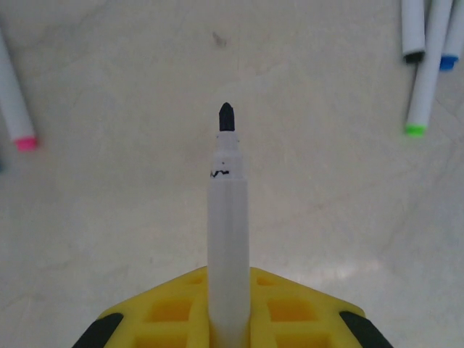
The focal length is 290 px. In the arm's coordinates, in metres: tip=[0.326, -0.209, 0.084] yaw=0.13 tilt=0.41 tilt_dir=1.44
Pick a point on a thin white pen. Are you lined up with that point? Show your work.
Thin white pen: pixel (229, 302)
Spot straight below the gripper: (216, 232)
Offset right in the image ≈ -0.006 m, ignoring height (the point only appears right of the landing spot because of the viewpoint)
Offset up in the image ≈ 0.012 m, ignoring height (the point only appears below the landing spot because of the viewpoint)
Image right, in the arm's axes = (cos(yaw), sin(yaw)) = (cos(0.13), sin(0.13)) = (0.992, 0.130)
Image up, in the arm's axes = (-sin(yaw), cos(yaw)) = (-0.130, 0.992)
Move = offset right × image right + offset up × image up = -0.006 × (0.992, 0.130) + 0.012 × (-0.130, 0.992) = (-0.008, 0.011) m
Goal = tip + move = (0.326, -0.209) + (-0.008, 0.011) = (0.318, -0.198) m
Distance to move = √((-0.008)² + 0.011²) = 0.014 m
Lined up (within 0.02 m)? 0.014 < 0.02, so yes
